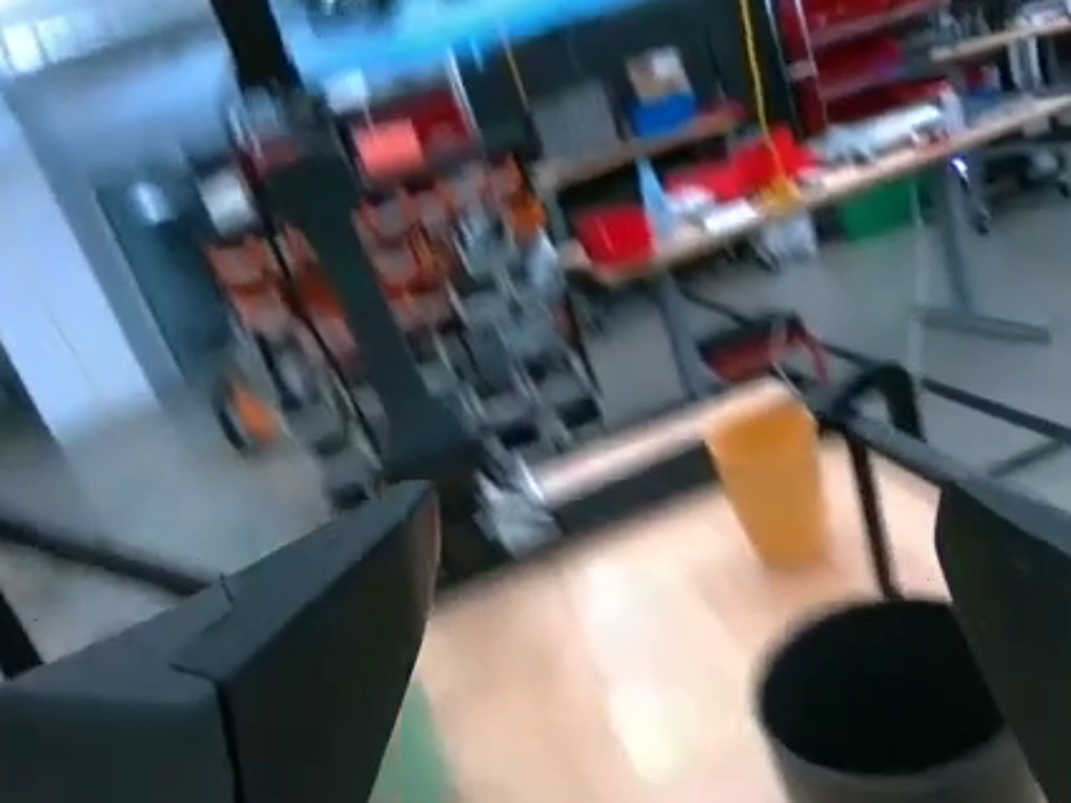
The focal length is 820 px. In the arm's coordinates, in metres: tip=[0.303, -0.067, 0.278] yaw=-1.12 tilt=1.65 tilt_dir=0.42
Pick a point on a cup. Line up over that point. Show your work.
Cup: at (882, 698)
Where the gripper would land: below the image
Gap right in the image ≈ 0.033 m
Gap up in the image ≈ 0.119 m
Image right, in the arm's axes = (cos(yaw), sin(yaw)) = (cos(-1.12), sin(-1.12)) = (0.436, -0.900)
Image up, in the arm's axes = (-sin(yaw), cos(yaw)) = (0.900, 0.436)
Move = gap right × image right + gap up × image up = 0.033 × (0.436, -0.900) + 0.119 × (0.900, 0.436) = (0.121, 0.022) m
Target = tip + move = (0.303, -0.067) + (0.121, 0.022) = (0.424, -0.045) m
Distance to move = √(0.121² + 0.022²) = 0.123 m
Lined up already (within 0.02 m)? 0.123 ≥ 0.02, so no
